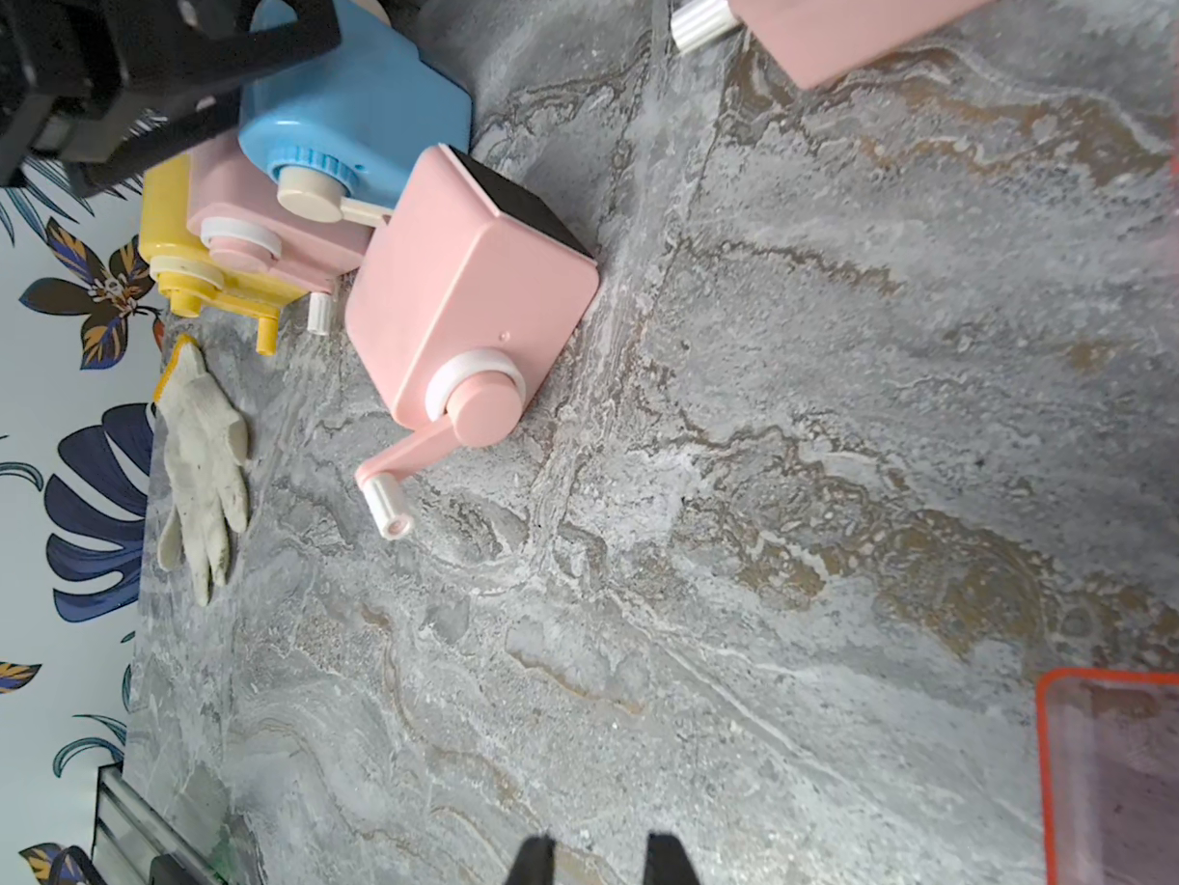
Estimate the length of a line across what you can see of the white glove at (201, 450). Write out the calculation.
Real span ≈ 19.3 cm
Opposite edges: (200, 351), (204, 604)
Span in the image = √((204 - 200)² + (604 - 351)²) = 253 px
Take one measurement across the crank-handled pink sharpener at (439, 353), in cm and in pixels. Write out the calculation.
Real span ≈ 7.9 cm
Opposite edges: (348, 298), (527, 406)
Span in the image = √((527 - 348)² + (406 - 298)²) = 209 px
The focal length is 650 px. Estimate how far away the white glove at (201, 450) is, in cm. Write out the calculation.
Distance = focal length · real span / span in the image = 650 · 19.3 / 253 = 49.6 cm
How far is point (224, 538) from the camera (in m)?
0.45
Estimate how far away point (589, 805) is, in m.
0.21
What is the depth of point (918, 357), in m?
0.16
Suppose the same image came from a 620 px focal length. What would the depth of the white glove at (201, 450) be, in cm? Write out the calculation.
Distance = focal length · real span / span in the image = 620 · 19.3 / 253 = 47.3 cm
